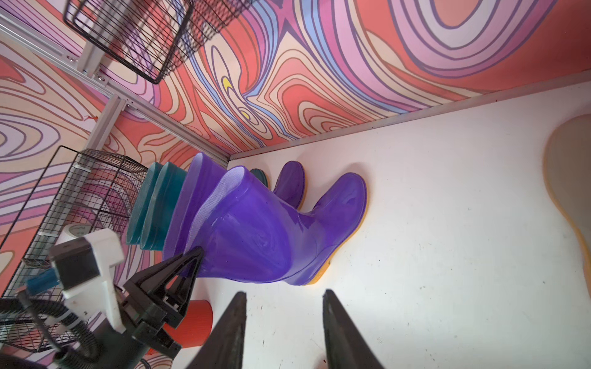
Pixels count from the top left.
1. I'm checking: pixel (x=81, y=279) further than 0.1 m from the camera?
yes
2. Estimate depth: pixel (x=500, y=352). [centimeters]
26.0
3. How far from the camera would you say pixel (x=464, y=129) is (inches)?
14.6
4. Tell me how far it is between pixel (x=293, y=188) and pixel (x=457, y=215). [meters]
0.315
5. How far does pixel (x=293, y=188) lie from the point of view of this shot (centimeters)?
50.8
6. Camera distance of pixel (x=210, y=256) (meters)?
0.289
